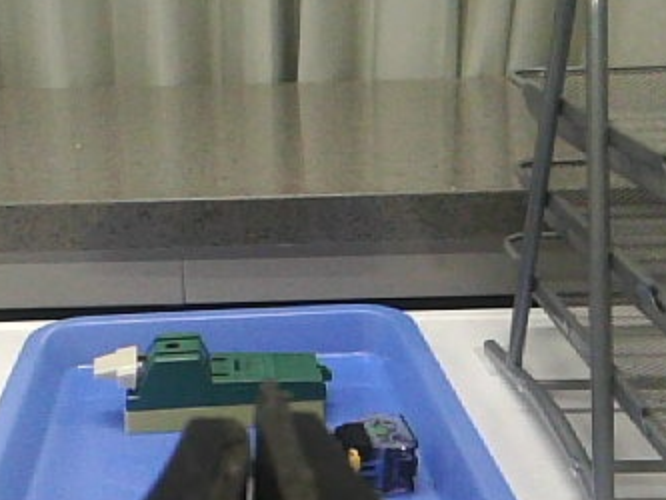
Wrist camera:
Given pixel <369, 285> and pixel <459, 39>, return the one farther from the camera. pixel <459, 39>
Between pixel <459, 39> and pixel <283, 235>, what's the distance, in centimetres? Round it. 58
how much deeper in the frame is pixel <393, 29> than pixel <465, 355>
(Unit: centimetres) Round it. 52
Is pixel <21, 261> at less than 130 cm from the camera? yep
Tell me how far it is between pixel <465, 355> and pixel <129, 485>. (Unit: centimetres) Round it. 26
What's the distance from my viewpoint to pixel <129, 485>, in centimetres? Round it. 51
